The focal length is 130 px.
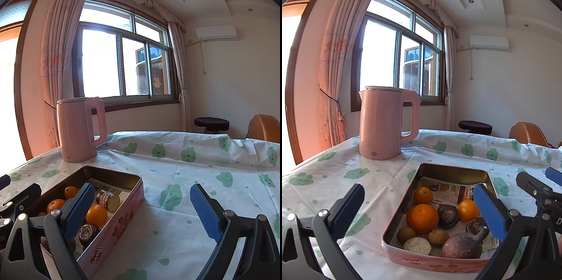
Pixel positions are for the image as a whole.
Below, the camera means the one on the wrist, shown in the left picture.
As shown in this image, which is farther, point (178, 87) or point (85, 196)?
point (178, 87)

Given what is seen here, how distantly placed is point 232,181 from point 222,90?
7.613ft

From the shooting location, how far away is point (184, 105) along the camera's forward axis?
2.210 m

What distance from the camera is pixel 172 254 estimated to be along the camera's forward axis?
4.69 inches

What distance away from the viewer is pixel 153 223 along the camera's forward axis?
0.576 feet

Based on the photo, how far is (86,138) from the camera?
42.1cm

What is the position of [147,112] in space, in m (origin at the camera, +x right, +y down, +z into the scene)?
(0.104, -0.373, 1.743)

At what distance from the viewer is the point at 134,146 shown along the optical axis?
0.440 m

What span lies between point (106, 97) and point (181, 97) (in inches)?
56.24

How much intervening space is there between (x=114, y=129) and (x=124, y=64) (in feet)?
2.670

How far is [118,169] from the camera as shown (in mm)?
354

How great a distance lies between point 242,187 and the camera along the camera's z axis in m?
0.214

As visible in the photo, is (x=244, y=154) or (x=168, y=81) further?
(x=168, y=81)

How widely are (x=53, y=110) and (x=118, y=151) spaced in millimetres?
752

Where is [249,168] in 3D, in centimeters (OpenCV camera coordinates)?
(30.9, 7.5, 26.9)

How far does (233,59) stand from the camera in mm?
1568

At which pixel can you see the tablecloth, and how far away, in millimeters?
(193, 164), 340 millimeters

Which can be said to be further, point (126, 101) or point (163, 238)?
point (126, 101)
